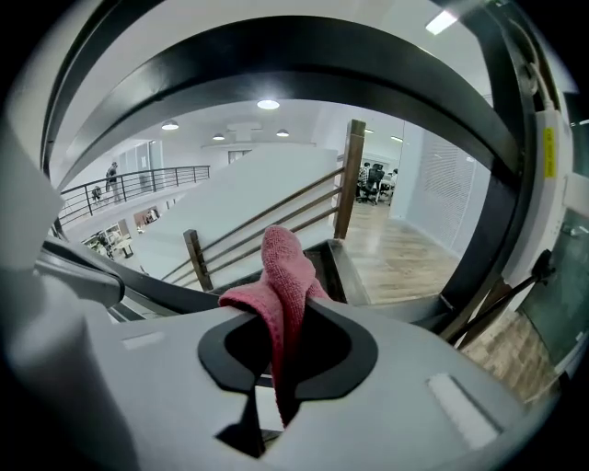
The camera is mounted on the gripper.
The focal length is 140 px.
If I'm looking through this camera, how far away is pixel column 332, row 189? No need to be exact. Its depth is about 4 ft.
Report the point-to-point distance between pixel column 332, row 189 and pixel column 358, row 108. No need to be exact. Straight line: 6 ft.
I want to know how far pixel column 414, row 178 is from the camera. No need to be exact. Somewhere near 6 ft.
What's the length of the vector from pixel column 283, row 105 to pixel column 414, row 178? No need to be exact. It comes to 14 ft.
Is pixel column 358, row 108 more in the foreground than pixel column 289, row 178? No.
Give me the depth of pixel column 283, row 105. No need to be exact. About 12 ft.
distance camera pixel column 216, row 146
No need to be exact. Depth: 18 ft.
